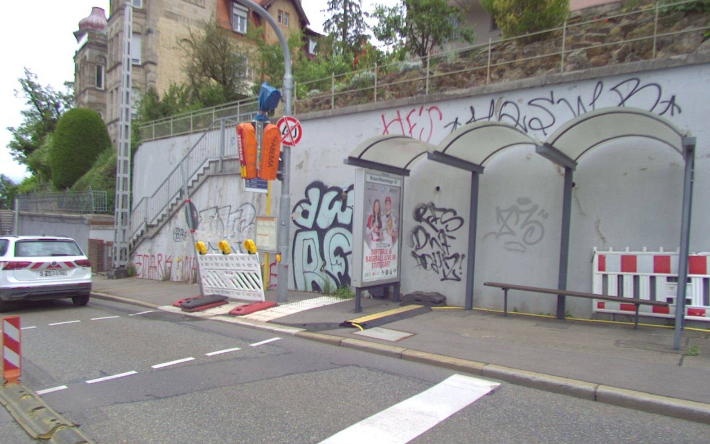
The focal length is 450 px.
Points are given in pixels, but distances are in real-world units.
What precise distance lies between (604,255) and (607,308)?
78 cm

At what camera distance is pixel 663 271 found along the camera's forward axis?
21.4ft

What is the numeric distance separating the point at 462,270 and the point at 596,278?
7.13ft

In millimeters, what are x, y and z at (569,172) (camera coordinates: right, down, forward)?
(3298, -731, 6994)

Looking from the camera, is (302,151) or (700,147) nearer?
(700,147)

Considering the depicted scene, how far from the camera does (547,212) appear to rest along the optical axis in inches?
296

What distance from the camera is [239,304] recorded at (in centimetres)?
946

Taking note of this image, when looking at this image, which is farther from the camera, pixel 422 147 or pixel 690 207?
pixel 422 147

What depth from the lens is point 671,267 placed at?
644cm

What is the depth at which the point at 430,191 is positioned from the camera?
884cm

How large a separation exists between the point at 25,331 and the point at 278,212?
5.69 meters

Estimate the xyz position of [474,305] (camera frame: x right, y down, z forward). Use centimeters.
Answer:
(211, 144, 795)

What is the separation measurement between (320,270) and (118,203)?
9.51 metres

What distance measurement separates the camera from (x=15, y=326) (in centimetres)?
800

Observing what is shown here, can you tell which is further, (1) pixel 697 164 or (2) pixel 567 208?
(2) pixel 567 208

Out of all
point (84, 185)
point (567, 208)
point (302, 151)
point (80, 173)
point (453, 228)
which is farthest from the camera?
point (80, 173)

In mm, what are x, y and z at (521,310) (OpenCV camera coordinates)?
(2809, 1447, 7596)

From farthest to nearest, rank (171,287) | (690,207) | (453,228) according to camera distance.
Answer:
(171,287) > (453,228) > (690,207)

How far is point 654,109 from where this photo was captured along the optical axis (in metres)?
4.98

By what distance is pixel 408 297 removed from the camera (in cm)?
845

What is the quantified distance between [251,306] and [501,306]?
16.1 ft

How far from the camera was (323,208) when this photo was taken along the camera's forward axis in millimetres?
10400

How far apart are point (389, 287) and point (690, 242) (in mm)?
4756
